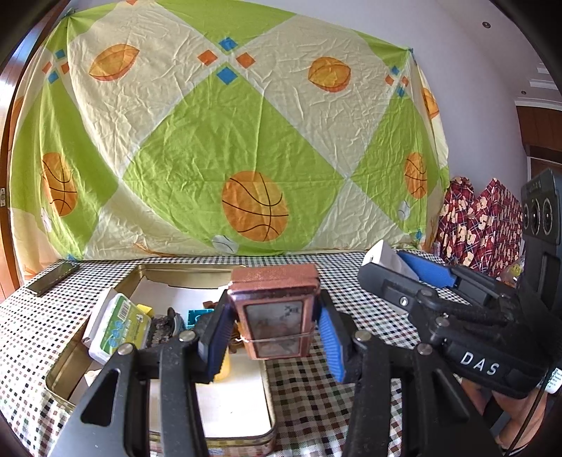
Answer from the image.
Measured point to point, the tin at (168, 272) and the spot at pixel (159, 311) are 0.086 metres apart.
Judging by eye, the tin at (168, 272) is 0.337 metres from the camera.
The 3D distance between the spot at pixel (278, 89) and the spot at pixel (245, 423) comes to 0.578 metres.
Between the spot at pixel (245, 423) and the spot at pixel (110, 207), the more distant from the lens is the spot at pixel (110, 207).
The camera sees the spot at pixel (111, 212) at a depth of 0.390 metres.
The spot at pixel (111, 212) and the spot at pixel (214, 181) sit about 0.263 metres from each other.
